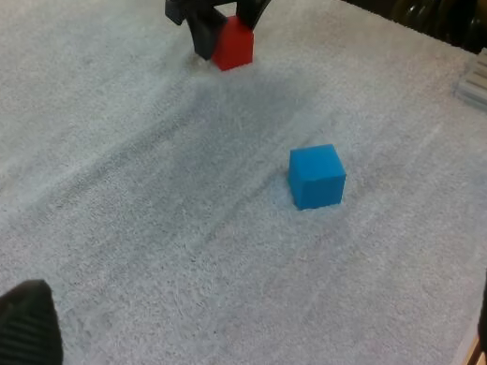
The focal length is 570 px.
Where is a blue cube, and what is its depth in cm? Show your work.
Position in the image: (317, 176)
Opposite edges: (312, 146), (320, 207)
Apparent span = √((320 − 312)² + (207 − 146)²) = 62 px
Actual span ≈ 5.5 cm
Depth = focal length × actual span ÷ apparent span = 570 × 5.5 ÷ 62 = 50.6 cm
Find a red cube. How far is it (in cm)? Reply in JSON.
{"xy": [232, 46], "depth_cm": 62.0}
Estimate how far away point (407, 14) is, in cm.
131.4
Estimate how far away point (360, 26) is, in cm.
69.7
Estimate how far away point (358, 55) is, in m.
0.66
